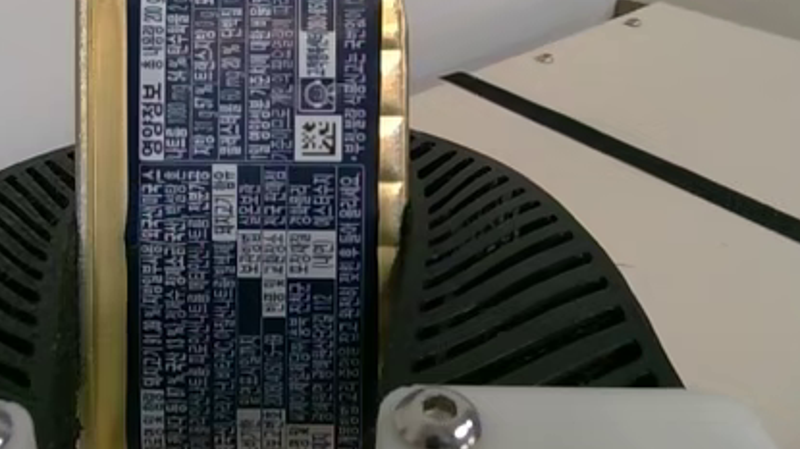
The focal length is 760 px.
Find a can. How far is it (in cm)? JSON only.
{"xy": [243, 47], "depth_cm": 10.3}
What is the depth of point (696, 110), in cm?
58.4
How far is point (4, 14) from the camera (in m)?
0.444
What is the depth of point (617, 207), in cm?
47.7
